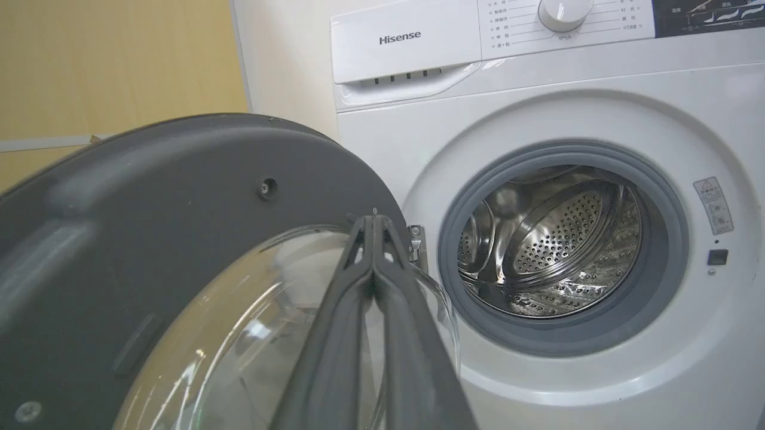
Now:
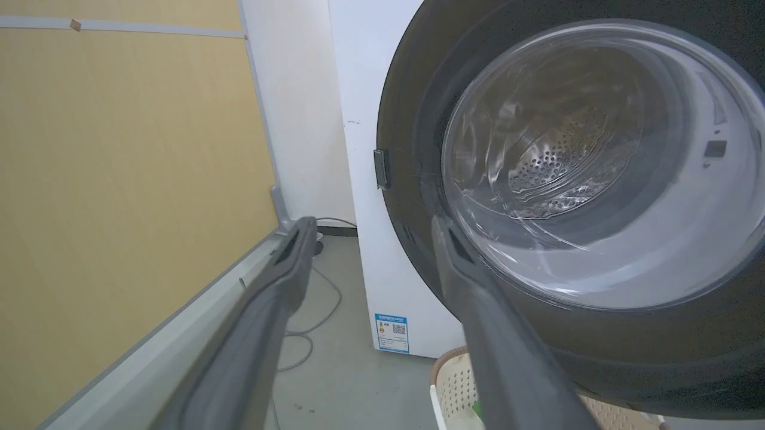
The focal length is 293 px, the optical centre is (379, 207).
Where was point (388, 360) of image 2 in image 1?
out of view
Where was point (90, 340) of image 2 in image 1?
out of view
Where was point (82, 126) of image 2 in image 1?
hidden
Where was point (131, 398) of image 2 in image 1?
out of view
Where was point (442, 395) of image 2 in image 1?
out of view
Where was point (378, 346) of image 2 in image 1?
out of view
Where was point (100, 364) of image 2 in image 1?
out of view
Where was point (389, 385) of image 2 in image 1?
out of view
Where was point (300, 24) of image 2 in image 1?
[305, 113]
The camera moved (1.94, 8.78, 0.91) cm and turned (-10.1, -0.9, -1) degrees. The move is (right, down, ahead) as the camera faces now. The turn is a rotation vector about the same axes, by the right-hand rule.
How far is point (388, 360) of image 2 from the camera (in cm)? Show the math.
In image 1: out of view, so can't triangulate
Depth ~ 68.0 cm
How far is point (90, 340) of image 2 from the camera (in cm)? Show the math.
In image 1: out of view, so can't triangulate
Depth ~ 60.9 cm
